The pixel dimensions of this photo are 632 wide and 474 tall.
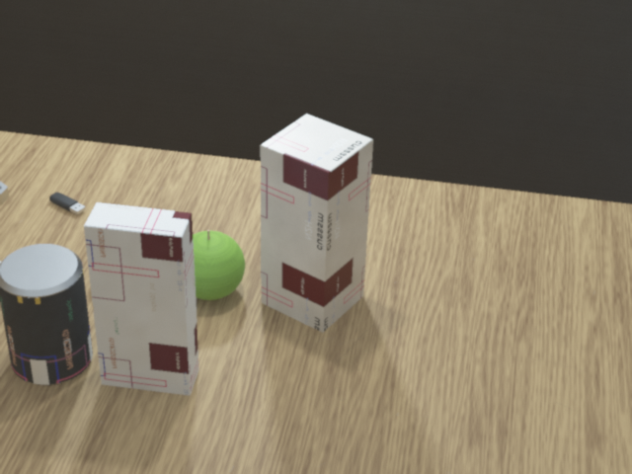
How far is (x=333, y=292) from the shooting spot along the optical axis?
1.12 metres

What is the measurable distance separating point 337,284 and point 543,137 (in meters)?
0.55

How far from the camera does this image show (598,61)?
4.897 feet

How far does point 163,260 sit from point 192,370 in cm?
13.1

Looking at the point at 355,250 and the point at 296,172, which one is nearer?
the point at 296,172

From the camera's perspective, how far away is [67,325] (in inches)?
40.79

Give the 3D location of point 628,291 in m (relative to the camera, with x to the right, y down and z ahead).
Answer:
(0.315, 0.055, 1.201)

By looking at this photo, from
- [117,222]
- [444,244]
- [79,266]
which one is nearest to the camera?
[117,222]

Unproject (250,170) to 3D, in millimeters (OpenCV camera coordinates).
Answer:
(-75, -77, 1366)

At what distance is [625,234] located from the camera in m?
1.28

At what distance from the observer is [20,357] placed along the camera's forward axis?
1.05 meters

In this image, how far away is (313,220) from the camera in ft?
3.51

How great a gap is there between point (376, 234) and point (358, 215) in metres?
0.16

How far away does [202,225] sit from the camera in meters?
1.28

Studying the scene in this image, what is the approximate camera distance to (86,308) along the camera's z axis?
105.9cm

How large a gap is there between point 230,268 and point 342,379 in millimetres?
156

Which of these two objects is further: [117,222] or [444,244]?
[444,244]
